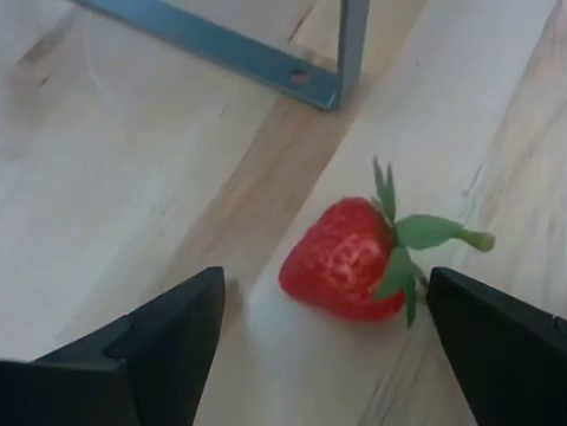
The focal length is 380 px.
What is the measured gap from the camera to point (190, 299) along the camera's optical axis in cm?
8.1

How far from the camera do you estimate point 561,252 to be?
0.358 feet

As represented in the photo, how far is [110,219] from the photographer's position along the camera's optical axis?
129mm

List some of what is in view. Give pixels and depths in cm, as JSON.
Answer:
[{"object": "strawberry", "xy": [347, 260], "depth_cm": 8.6}]

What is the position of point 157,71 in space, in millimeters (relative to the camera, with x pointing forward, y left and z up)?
(149, 48, 54)

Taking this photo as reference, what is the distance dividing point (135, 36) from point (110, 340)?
0.134 metres

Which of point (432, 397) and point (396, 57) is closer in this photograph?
point (432, 397)

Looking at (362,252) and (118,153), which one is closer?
(362,252)

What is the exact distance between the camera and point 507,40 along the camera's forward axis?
138 millimetres

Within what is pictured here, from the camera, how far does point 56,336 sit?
0.117 meters

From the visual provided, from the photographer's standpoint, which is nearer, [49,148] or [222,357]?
[222,357]

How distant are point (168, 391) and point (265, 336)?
1.71 inches

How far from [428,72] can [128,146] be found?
0.363ft

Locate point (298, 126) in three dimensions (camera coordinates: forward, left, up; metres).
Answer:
(0.134, -0.005, 0.030)

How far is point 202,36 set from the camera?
0.498 feet

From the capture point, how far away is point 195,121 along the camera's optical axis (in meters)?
0.139

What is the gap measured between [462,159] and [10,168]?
0.157 m

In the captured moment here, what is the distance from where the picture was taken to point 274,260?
0.118 metres
